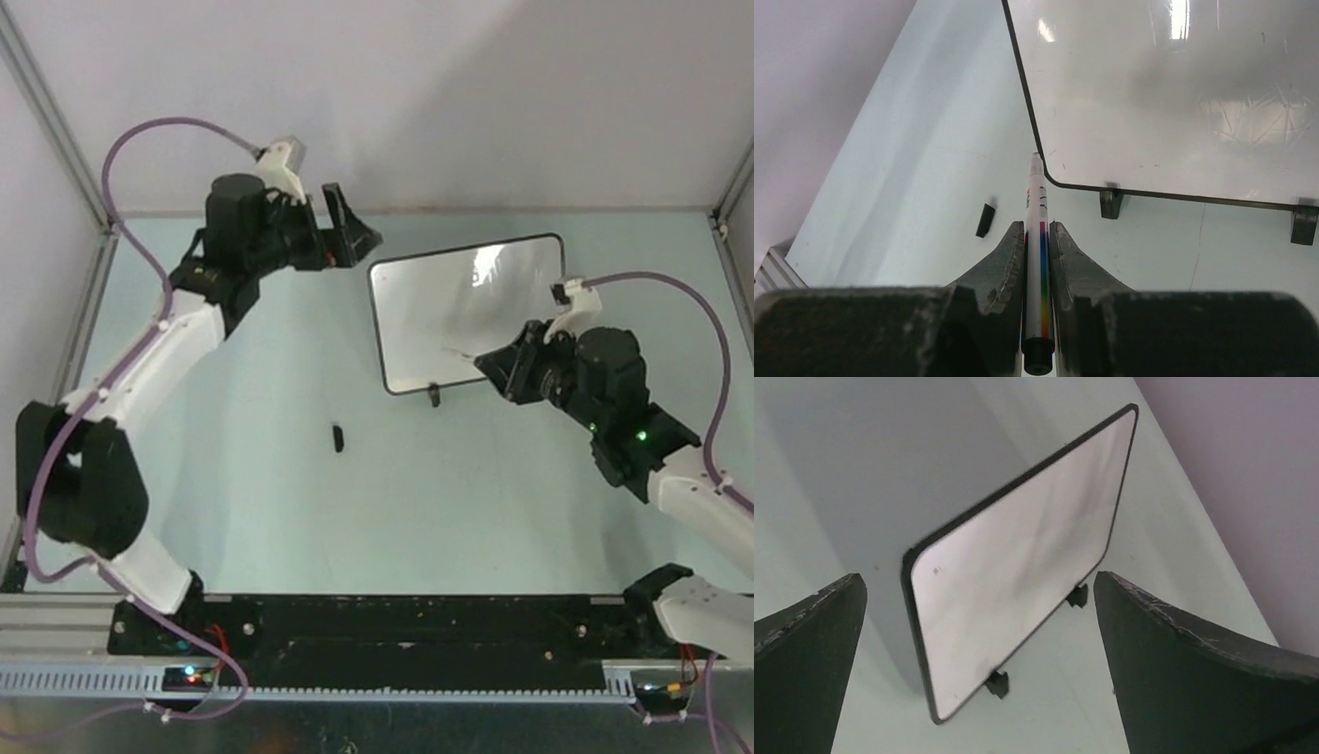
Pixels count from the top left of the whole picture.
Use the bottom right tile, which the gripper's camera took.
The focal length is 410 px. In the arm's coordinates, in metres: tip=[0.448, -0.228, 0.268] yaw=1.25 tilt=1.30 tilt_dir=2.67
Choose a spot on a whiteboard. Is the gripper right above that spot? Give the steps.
Whiteboard: pixel (1019, 557)
Where the gripper would land: (848, 649)
Gap right in the picture ~ 0.107 m
Gap up in the picture ~ 0.065 m
Picture right, in the arm's axes = (cos(yaw), sin(yaw)) = (cos(1.25), sin(1.25)) = (0.315, 0.949)
Picture up, in the arm's axes = (-sin(yaw), cos(yaw)) = (-0.949, 0.315)
Move = gap right * picture right + gap up * picture up = 0.107 * (0.315, 0.949) + 0.065 * (-0.949, 0.315) = (-0.028, 0.122) m
Goal = tip + move = (0.448, -0.228) + (-0.028, 0.122) = (0.420, -0.106) m
Length of the move = sqrt((-0.028)**2 + 0.122**2) = 0.125 m
Lined up (within 0.02 m)? 0.125 >= 0.02, so no
